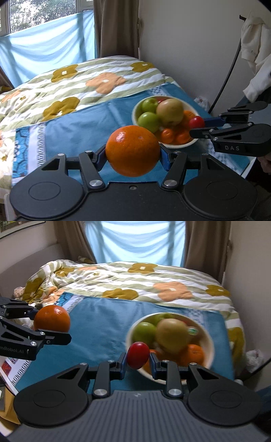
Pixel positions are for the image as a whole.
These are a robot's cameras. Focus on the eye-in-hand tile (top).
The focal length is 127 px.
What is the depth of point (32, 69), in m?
1.088
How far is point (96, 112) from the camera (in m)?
0.394
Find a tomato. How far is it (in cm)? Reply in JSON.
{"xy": [196, 122], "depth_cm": 20.1}
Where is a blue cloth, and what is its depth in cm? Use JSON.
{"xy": [85, 122], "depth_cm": 36.3}
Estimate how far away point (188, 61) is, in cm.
91.7
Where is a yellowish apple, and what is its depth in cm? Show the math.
Pixel: (170, 111)
Edges: (169, 98), (171, 126)
Size in the image = √((171 − 169)² + (126 − 98)²) = 28 px
Real size ≈ 7.0 cm
Depth = focal length × real size / size in the image = 127 × 7.0 / 28 = 31.8 cm
